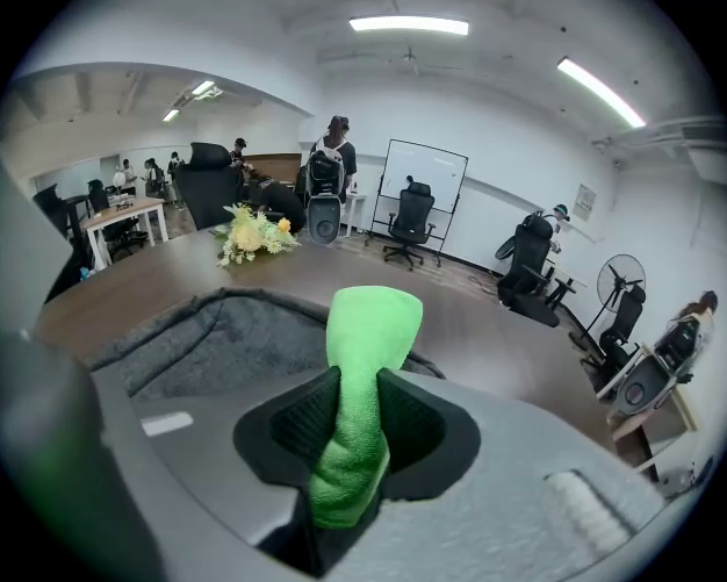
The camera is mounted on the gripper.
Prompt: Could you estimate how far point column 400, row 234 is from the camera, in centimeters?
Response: 222 cm

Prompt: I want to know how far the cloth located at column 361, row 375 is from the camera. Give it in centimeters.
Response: 10 cm

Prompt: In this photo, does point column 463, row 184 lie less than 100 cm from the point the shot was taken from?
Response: no

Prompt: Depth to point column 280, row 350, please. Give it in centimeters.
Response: 16 cm

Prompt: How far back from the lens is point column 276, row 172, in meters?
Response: 3.15 m

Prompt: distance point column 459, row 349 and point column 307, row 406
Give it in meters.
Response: 0.26 m

